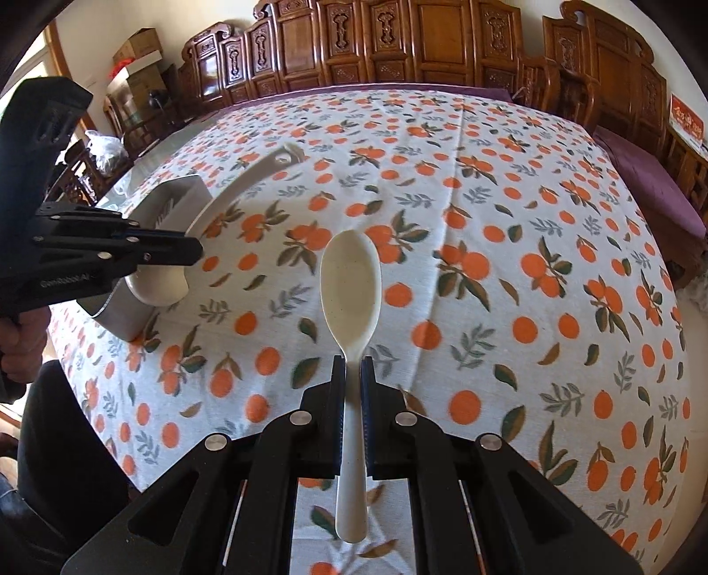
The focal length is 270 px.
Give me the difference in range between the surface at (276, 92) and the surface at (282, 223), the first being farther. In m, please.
~0.880 meters

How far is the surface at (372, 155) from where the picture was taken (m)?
~0.315 meters

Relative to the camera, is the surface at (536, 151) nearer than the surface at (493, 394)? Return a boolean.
false

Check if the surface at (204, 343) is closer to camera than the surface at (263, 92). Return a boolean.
true

